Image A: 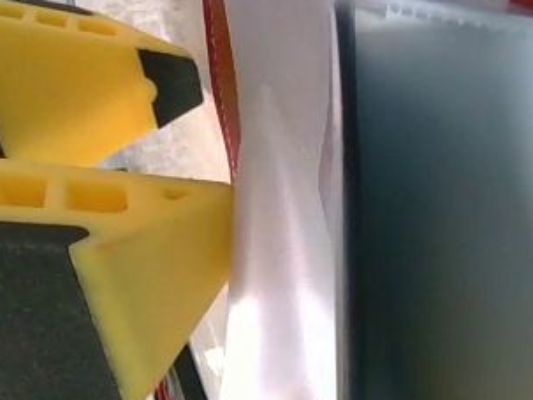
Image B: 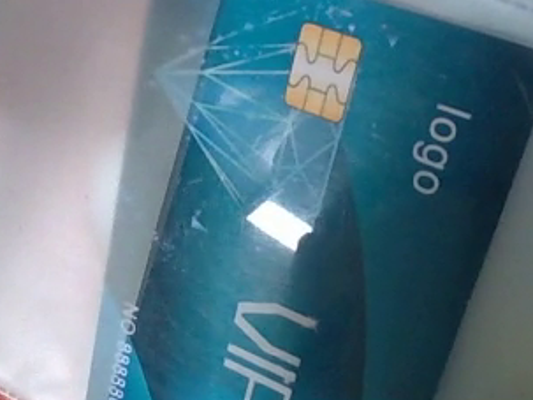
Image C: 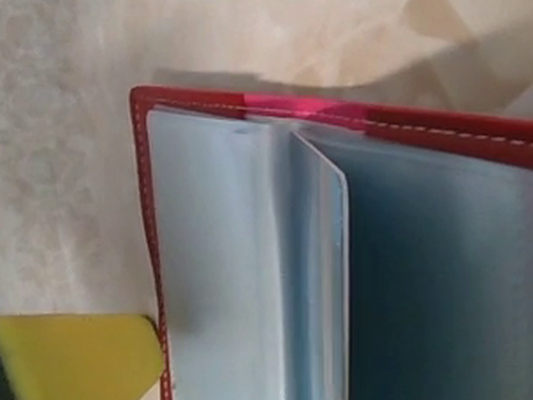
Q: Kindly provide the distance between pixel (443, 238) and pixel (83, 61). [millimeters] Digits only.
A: 198
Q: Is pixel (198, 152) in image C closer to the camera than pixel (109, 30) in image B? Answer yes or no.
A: No.
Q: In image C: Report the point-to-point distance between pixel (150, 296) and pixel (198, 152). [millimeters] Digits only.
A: 84
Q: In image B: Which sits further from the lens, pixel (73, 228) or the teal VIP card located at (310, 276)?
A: pixel (73, 228)
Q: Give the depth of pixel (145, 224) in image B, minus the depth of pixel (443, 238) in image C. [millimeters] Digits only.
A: 23
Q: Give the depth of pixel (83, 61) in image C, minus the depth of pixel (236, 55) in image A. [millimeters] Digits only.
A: 120
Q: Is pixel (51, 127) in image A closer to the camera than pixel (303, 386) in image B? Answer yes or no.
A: No.
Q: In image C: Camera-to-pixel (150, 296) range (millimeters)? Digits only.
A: 232
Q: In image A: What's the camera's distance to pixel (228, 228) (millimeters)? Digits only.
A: 131
